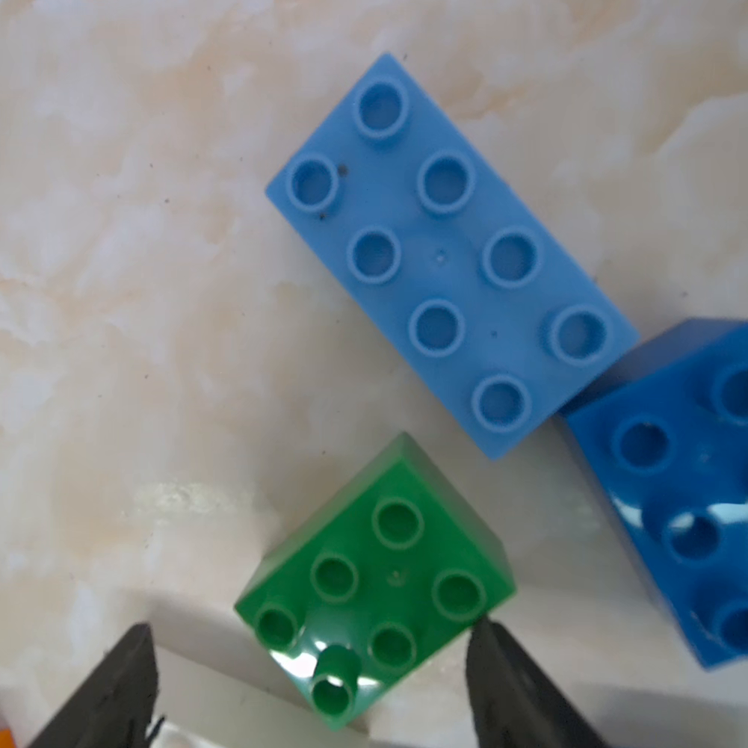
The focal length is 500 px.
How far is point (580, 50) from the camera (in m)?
0.096
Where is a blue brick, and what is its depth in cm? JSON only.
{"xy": [454, 268], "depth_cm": 8.8}
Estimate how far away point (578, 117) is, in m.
0.097
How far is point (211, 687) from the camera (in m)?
0.125
